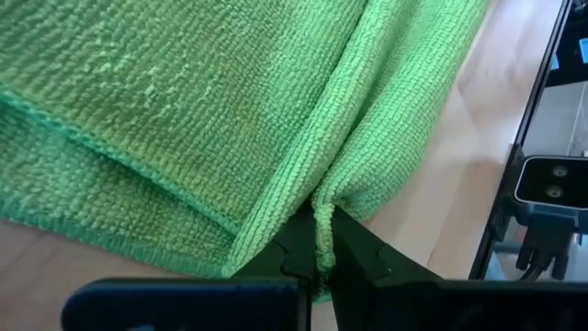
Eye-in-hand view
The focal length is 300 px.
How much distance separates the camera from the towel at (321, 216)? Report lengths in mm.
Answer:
Estimated at 95 mm.
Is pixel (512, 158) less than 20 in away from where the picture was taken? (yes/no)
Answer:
yes
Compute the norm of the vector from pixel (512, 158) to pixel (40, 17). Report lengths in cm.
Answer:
Approximately 27.0 cm.
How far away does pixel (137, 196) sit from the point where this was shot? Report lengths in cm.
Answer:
That's 7.9 cm.
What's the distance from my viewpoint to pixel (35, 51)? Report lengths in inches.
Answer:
Depth: 2.5 in.
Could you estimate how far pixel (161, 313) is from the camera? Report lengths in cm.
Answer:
Pixel (161, 313) sits about 3.5 cm away.
